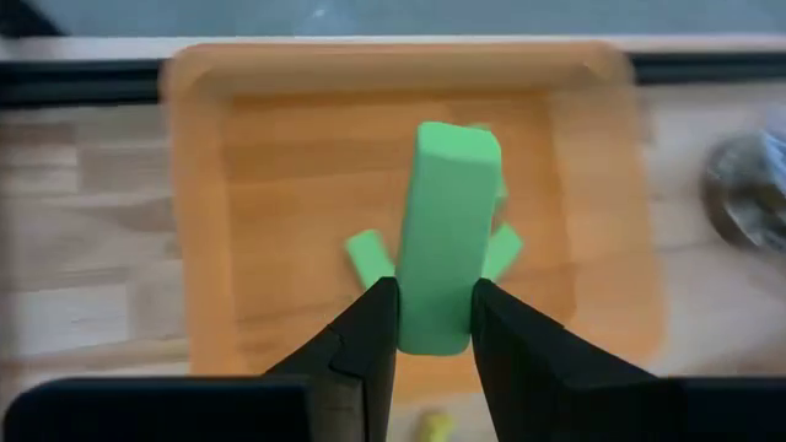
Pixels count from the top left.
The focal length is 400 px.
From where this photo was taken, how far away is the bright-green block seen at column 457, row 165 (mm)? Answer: 98mm, roughly.
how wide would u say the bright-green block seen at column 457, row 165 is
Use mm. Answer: Probably around 22mm.
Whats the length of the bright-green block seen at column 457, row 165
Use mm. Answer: Maybe 60mm.
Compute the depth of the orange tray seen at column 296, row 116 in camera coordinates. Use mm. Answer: Looks like 265mm.
